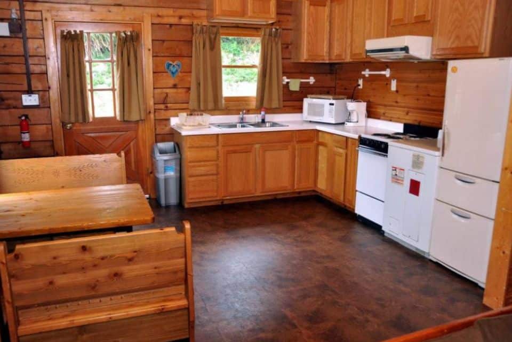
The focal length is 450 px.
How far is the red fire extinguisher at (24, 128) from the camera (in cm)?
455.1
